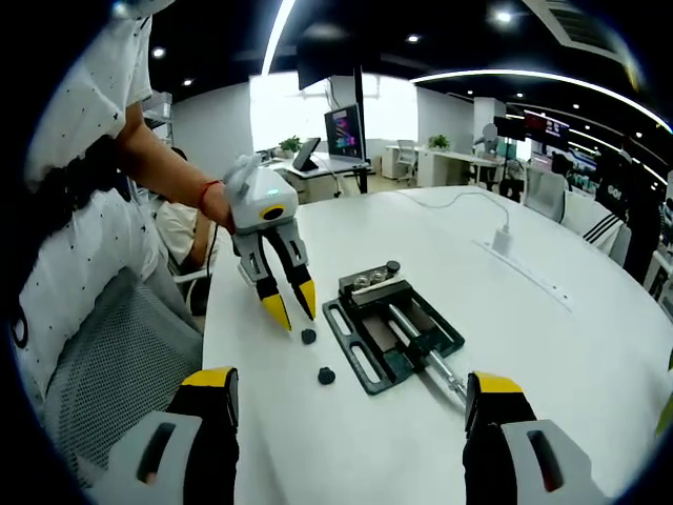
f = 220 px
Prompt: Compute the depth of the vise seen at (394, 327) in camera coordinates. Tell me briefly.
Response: Maybe 0.25 meters.

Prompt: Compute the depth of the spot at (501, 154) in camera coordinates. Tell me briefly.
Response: Maybe 2.66 meters.

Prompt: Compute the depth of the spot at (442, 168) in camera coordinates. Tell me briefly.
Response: Maybe 3.32 meters.

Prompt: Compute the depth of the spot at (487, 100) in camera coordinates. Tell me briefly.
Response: Maybe 3.35 meters.

